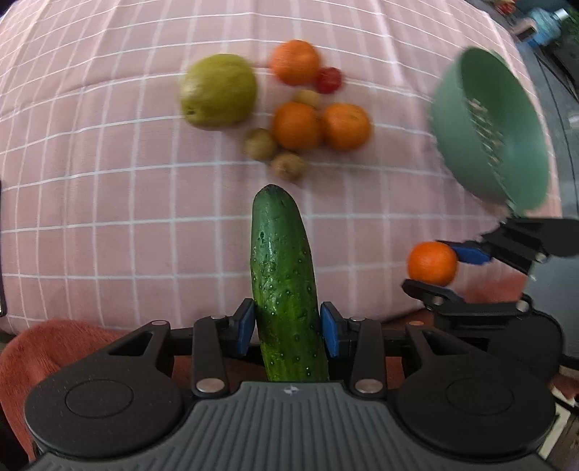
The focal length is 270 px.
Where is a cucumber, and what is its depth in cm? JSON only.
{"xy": [282, 267], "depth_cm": 12.9}
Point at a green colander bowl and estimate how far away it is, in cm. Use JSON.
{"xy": [487, 129], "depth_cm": 27.2}
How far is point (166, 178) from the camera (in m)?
0.19
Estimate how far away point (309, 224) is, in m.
0.22
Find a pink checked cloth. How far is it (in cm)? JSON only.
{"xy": [127, 207], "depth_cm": 18.6}
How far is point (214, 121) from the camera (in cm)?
16.6
